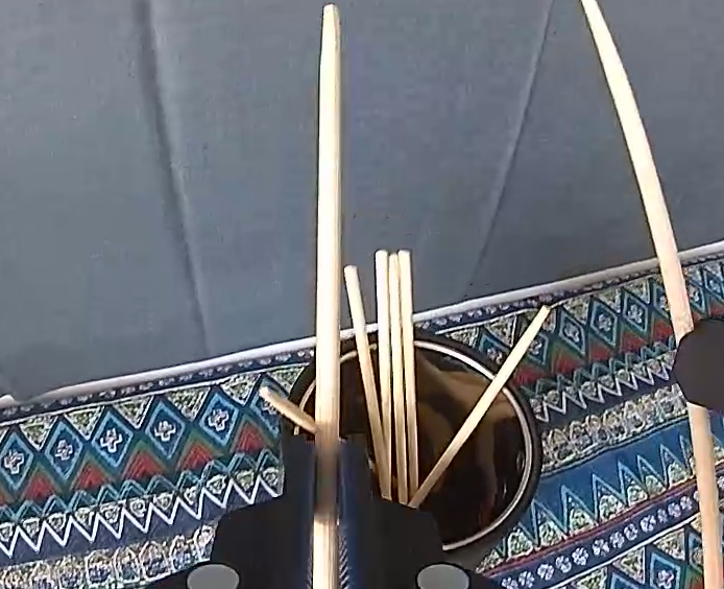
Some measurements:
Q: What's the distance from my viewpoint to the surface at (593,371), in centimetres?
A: 54.0 cm
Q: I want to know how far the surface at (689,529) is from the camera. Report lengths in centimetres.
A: 45.1 cm
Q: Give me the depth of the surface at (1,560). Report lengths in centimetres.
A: 38.9 cm
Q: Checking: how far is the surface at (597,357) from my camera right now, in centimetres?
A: 54.9 cm
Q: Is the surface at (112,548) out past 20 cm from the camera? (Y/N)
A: Y
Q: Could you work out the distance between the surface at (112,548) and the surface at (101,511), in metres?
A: 0.030 m
